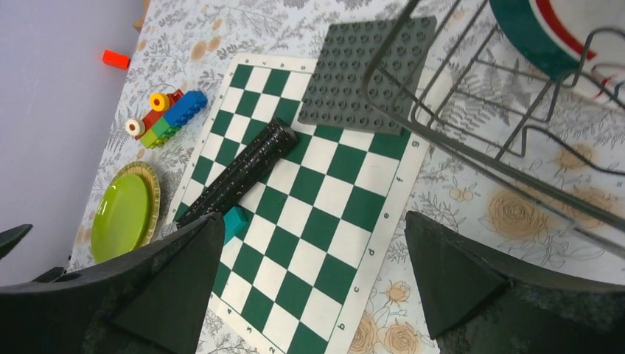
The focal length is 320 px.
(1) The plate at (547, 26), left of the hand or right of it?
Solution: right
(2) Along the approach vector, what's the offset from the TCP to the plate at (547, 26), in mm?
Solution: 125
